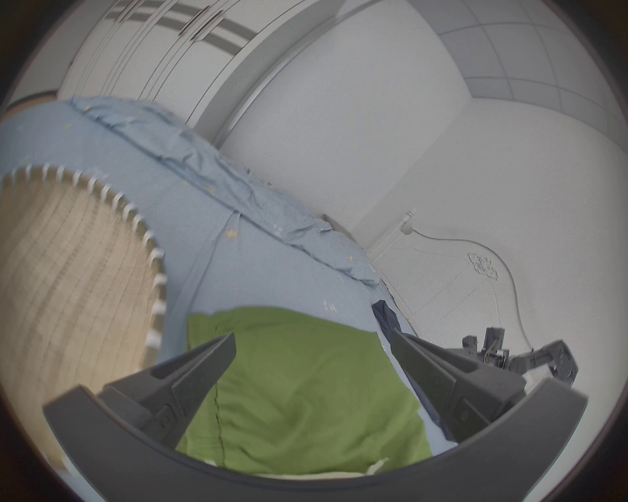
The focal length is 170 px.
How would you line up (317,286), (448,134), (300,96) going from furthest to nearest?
(448,134) → (300,96) → (317,286)

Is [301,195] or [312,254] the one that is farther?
[301,195]

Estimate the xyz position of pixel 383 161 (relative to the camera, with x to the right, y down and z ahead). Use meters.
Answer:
(0.693, -0.899, 1.512)

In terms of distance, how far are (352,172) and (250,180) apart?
117.6 cm

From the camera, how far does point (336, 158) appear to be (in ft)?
4.65

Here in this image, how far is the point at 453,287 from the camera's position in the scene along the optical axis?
0.79m

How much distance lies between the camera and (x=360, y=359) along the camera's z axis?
322 mm

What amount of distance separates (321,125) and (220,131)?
831mm

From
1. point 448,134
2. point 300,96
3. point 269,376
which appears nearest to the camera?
point 269,376

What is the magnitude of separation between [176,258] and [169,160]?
1.164 ft

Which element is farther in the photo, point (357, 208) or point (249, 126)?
point (357, 208)

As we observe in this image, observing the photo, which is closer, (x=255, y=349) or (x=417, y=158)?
(x=255, y=349)

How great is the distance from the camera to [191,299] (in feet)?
0.61

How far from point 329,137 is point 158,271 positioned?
1.59m

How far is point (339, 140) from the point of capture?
133.6 cm

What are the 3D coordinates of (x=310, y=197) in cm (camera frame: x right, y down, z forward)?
(-3.3, -51.5, 156.7)

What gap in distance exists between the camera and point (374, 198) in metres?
1.72

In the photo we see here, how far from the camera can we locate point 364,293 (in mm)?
707

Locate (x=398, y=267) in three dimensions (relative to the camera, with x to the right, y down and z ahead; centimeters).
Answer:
(61.1, 11.8, 115.4)

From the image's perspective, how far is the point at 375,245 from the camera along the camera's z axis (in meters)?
1.44

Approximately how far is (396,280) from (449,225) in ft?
1.76

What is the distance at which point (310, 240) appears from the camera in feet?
1.99

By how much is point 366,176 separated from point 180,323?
1776mm
